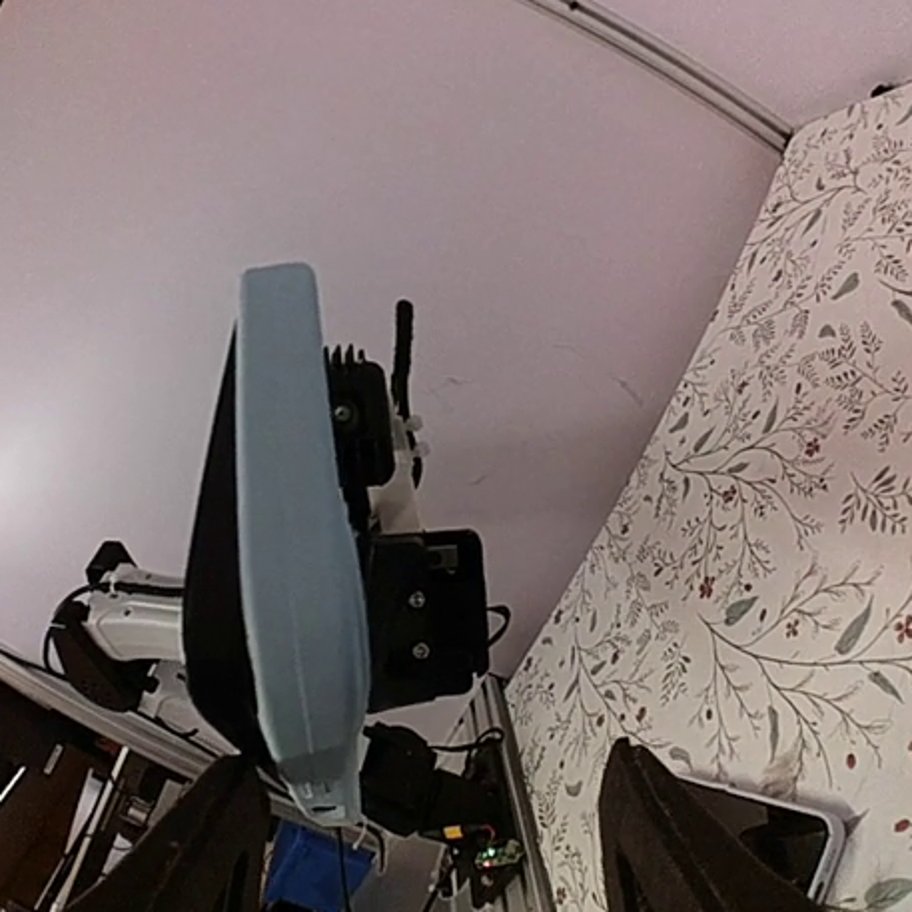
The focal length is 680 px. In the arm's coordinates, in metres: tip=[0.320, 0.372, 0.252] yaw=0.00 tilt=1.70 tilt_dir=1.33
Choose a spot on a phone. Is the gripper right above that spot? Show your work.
Phone: at (797, 839)
Going straight down, the gripper lands: right of the picture
Offset right in the picture: about -0.062 m
Offset up in the picture: about 0.130 m
Picture right, in the arm's axes = (cos(yaw), sin(yaw)) = (cos(0.00), sin(0.00)) = (1.000, 0.000)
Picture up, in the arm's axes = (-sin(yaw), cos(yaw)) = (0.000, 1.000)
Move = offset right * picture right + offset up * picture up = -0.062 * (1.000, 0.000) + 0.130 * (0.000, 1.000) = (-0.062, 0.130) m
Goal = tip + move = (0.320, 0.372) + (-0.062, 0.130) = (0.258, 0.502) m
Distance to move = sqrt((-0.062)^2 + 0.130^2) = 0.144 m
Lined up (within 0.02 m)? 0.144 >= 0.02, so no
